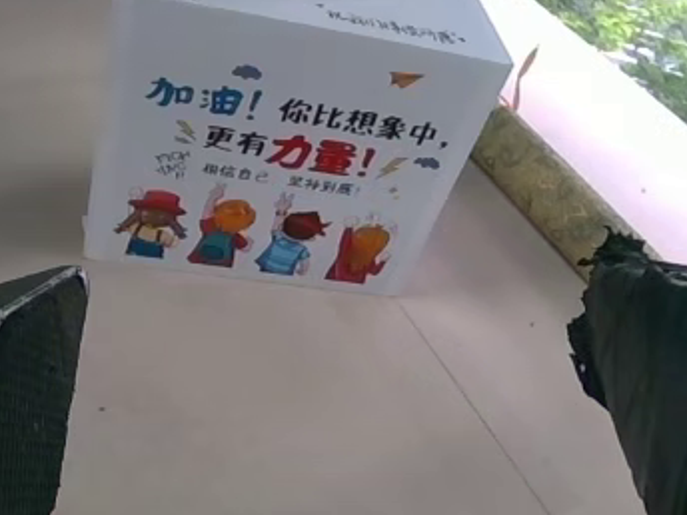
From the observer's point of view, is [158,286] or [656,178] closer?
[158,286]

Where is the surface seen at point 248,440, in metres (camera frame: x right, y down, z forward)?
(-0.041, 0.077, 0.336)

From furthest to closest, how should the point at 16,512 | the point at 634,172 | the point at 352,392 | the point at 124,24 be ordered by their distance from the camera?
the point at 634,172 > the point at 352,392 > the point at 124,24 > the point at 16,512

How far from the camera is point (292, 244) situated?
1.282 ft

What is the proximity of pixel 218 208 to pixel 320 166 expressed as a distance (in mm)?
53

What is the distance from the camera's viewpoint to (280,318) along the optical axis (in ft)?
1.290

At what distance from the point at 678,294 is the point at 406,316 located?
0.338 metres

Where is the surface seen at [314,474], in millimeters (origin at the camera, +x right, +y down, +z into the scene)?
(-13, 91, 336)

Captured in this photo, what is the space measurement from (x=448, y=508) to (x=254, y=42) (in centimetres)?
21.5

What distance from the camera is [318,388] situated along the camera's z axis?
0.370 metres

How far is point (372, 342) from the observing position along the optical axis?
1.322 feet

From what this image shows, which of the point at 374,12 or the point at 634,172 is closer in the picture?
the point at 374,12

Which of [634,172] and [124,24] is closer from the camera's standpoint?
[124,24]

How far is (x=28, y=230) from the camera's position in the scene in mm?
376

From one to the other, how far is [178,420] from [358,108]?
0.512 feet

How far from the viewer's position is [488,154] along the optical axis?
0.530 meters

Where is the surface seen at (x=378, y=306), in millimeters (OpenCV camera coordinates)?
(18, 25, 422)

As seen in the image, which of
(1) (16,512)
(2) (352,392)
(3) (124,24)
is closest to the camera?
(1) (16,512)

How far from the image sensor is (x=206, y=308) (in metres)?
0.381

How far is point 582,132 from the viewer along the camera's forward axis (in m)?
0.588

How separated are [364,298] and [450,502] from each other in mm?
117

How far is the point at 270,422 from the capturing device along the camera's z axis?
34.7cm

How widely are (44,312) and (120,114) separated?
10.42 inches
